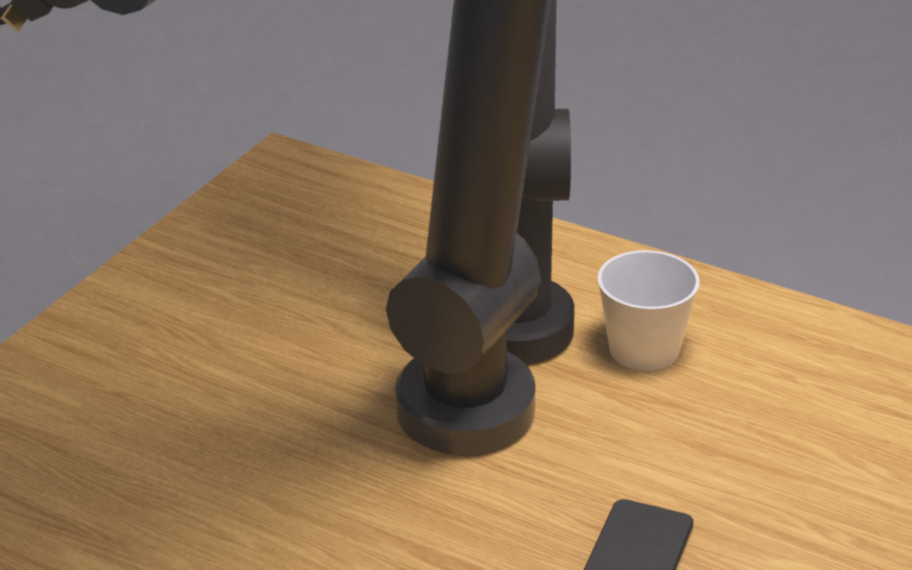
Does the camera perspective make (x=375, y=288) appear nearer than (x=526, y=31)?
No

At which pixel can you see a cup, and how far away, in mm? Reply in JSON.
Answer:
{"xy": [646, 326], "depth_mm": 1678}

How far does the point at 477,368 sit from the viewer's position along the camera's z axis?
63.01 inches

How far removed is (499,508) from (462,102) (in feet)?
1.159

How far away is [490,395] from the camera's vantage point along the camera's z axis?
1624 millimetres

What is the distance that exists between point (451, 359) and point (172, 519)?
10.57 inches

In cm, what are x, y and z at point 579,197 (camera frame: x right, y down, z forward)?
(21.8, -15.4, 330.8)

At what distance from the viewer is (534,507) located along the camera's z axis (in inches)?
61.81

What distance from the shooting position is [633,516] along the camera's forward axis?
5.075 feet

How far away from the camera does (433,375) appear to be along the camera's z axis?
5.313 ft

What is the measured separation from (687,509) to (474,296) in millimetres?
254

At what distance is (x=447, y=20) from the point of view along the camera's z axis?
12.685 feet

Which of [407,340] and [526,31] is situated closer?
[526,31]

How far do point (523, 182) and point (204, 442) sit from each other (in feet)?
1.234

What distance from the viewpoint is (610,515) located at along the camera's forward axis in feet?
5.081

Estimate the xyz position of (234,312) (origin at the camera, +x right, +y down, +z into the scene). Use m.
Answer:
(-0.214, 0.026, 1.802)

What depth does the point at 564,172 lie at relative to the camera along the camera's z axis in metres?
1.619

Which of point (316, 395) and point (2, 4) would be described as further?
point (2, 4)
